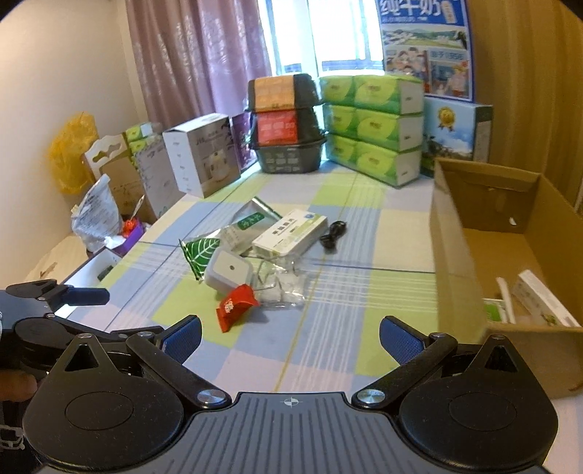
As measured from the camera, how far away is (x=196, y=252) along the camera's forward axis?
43.8cm

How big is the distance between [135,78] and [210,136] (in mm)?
1722

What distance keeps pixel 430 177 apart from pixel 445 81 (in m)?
0.249

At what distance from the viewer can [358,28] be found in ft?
4.135

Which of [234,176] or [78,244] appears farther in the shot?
[78,244]

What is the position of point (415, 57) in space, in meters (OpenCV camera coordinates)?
(0.291, -0.453, 0.465)

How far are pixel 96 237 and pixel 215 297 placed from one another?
3.271 feet

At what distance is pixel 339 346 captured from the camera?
0.987 ft

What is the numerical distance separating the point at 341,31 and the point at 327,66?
27.9cm

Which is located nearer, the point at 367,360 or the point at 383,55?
the point at 367,360

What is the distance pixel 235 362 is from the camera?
0.983 ft

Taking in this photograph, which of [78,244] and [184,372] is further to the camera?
[78,244]

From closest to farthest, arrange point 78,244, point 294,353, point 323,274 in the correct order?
point 294,353 < point 323,274 < point 78,244

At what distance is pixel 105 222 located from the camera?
106.8 cm

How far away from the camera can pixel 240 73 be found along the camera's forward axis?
1381 millimetres

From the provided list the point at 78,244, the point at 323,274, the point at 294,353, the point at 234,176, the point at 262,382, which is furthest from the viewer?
the point at 78,244

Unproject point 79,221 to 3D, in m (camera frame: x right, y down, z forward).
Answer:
(-0.947, -0.140, 0.965)

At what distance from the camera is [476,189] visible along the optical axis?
37.8 cm

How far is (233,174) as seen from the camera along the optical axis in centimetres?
71.5

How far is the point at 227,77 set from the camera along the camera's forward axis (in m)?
1.410

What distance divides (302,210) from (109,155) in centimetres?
142.5

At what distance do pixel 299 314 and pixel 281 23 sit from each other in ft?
5.936

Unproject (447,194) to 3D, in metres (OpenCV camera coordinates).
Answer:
(0.191, -0.071, 0.287)
